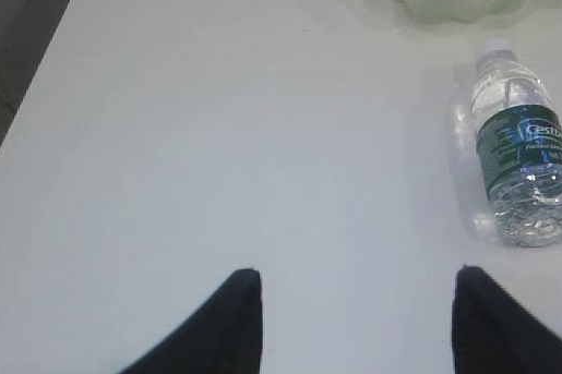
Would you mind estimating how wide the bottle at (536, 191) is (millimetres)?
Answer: Around 56mm
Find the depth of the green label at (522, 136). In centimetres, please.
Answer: Around 36.1cm
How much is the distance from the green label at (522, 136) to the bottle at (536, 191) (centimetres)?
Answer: Around 4.2cm
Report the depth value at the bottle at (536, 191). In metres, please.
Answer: Around 0.338m
